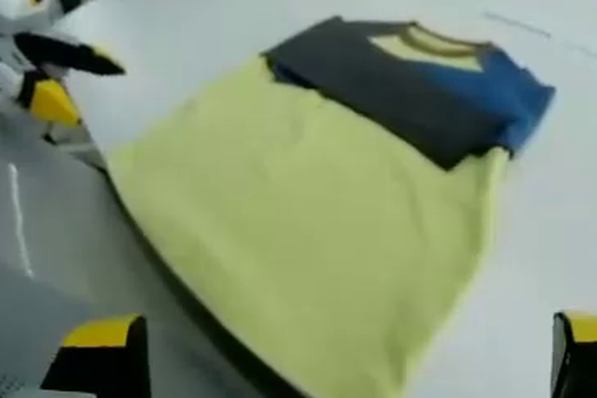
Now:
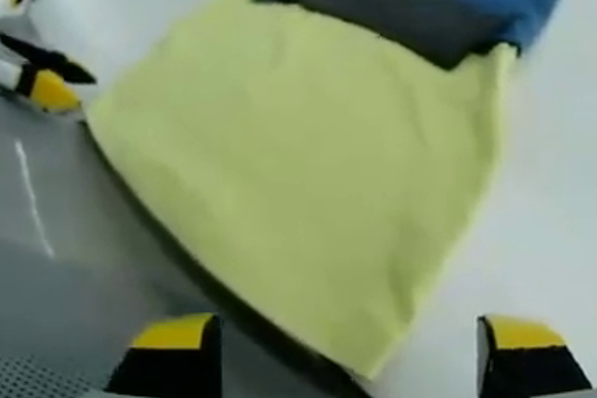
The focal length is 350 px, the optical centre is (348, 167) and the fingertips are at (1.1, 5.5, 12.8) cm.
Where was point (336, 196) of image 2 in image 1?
[343, 276]
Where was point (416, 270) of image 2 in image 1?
[410, 343]
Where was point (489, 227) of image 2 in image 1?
[473, 310]
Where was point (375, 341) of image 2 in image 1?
out of view
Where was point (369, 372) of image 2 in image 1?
out of view
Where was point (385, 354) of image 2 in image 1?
out of view
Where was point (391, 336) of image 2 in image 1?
[386, 396]
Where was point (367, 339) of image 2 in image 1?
[365, 397]
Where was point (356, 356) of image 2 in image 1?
out of view
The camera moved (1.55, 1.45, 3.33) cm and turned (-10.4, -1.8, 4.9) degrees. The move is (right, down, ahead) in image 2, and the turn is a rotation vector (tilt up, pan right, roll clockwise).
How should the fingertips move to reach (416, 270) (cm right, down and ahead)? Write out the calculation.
In image 1: (410, 343)
Lens distortion: too large to triangulate
Depth by eye: about 16.5 cm
Right of the camera: about 3.4 cm
Down from the camera: about 5.1 cm
From the fingertips = (right, down, depth) - fingertips = (3.4, 5.1, 16.5) - (1.1, 5.5, 12.8) = (2.3, -0.4, 3.7) cm
Between the fingers? no
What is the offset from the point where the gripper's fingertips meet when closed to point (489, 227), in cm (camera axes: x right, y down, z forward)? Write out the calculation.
In image 1: (473, 310)
Lens distortion: too large to triangulate
Depth by eye: about 17.3 cm
Right of the camera: about 7.5 cm
Down from the camera: about 3.2 cm
From the fingertips = (right, down, depth) - fingertips = (7.5, 3.2, 17.3) - (1.1, 5.5, 12.8) = (6.4, -2.3, 4.5) cm
Between the fingers? no
